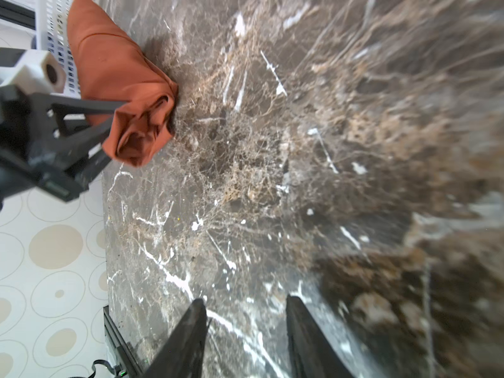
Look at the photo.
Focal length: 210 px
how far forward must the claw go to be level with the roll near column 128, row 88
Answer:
16.3 centimetres
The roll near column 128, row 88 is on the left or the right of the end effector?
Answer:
left
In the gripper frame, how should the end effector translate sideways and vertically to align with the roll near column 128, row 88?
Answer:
left 11.7 centimetres and up 7.6 centimetres
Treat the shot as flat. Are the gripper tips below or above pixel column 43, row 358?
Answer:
above
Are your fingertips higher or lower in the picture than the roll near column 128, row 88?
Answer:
lower
